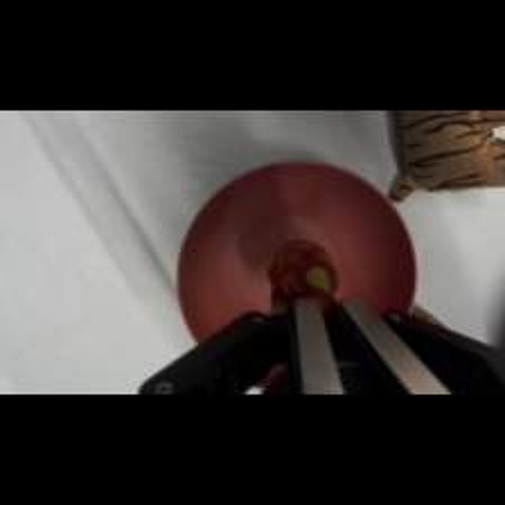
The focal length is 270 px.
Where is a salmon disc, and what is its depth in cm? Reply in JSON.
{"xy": [231, 242], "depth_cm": 24.4}
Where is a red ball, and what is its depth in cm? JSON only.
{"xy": [303, 269], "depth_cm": 14.2}
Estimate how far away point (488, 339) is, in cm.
27.0
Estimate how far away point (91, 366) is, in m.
0.27
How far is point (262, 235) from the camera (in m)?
0.25
